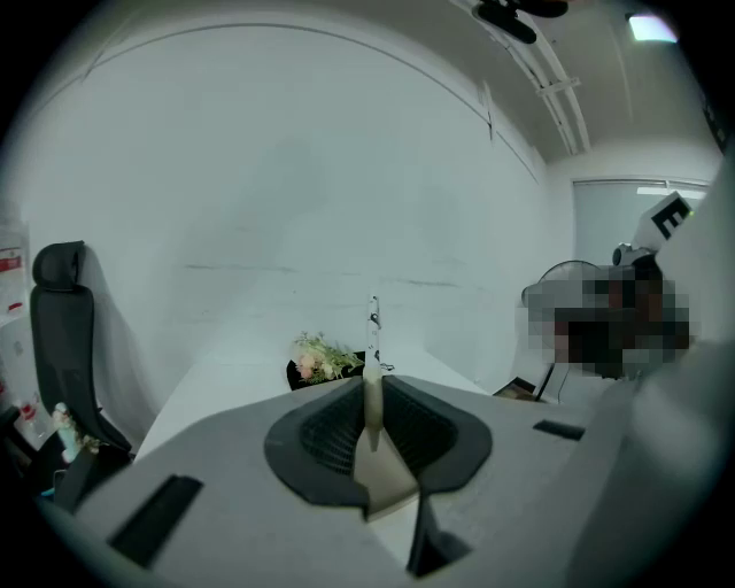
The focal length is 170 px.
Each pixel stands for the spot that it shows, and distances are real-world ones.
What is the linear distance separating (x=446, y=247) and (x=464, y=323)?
440 mm

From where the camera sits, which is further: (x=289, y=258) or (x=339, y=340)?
(x=339, y=340)

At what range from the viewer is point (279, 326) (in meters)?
0.500

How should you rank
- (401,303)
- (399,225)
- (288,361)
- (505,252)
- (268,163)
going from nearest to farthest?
(268,163) → (288,361) → (399,225) → (401,303) → (505,252)

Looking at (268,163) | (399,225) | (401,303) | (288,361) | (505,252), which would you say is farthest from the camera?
(505,252)

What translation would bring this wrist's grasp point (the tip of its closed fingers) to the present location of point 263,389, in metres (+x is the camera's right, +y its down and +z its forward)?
(-0.297, 0.214, 0.288)

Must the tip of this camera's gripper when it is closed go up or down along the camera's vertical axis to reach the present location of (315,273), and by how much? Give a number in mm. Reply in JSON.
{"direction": "up", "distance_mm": 113}

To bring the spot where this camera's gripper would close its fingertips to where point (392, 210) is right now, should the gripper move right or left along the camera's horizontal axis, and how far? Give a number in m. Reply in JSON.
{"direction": "right", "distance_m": 0.076}

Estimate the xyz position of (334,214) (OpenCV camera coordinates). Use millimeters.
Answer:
(-105, -246, 507)

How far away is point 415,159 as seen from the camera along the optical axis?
57.7 centimetres

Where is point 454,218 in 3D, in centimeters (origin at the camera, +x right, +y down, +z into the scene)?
(39.0, -33.9, 70.8)

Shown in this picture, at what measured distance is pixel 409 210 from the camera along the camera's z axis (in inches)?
23.95

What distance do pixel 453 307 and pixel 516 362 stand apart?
1.540 m

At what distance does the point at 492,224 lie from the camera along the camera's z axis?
840mm

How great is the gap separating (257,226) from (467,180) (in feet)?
3.082

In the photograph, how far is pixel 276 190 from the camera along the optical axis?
1.392 ft

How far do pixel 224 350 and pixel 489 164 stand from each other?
155.1cm

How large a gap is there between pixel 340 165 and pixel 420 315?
64.3 centimetres

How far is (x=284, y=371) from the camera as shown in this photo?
488 millimetres

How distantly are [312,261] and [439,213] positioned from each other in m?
0.552

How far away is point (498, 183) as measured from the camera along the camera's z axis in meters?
0.828

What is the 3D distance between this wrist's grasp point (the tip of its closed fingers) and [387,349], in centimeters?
60.5

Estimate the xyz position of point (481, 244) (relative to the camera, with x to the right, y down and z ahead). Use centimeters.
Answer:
(61.1, -26.5, 82.2)

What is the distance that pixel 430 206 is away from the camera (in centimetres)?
64.2

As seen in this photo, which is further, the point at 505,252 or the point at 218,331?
the point at 505,252

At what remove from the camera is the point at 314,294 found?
0.529 m

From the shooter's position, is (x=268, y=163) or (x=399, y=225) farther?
(x=399, y=225)
